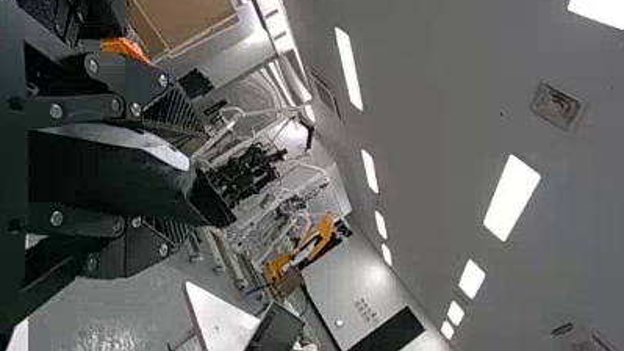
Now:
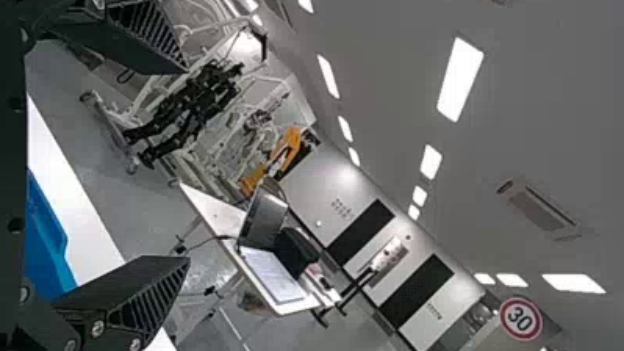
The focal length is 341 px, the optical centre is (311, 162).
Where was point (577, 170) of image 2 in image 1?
out of view
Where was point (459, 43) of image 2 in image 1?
[513, 160]
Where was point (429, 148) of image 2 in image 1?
[471, 263]
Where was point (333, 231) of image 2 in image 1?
[354, 334]
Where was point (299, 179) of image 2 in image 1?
[325, 270]
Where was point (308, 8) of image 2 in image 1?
[358, 106]
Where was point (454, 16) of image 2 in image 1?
[508, 134]
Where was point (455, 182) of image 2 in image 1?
[500, 308]
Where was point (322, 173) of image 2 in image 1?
[350, 267]
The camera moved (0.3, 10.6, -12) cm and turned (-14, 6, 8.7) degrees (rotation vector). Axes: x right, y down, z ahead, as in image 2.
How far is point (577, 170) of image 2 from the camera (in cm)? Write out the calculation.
Match in image 1: out of view, so can't triangulate
Estimated depth ≈ 280.6 cm
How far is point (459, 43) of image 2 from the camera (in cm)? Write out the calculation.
Match in image 1: (513, 160)
Lens distortion: small
Without the rotation = (513, 160) rotated by (14, -6, -8.7) degrees = (466, 50)
Shift in x = 466 - 459 = 7 px, too small to triangulate
Estimated depth ≈ 268.7 cm
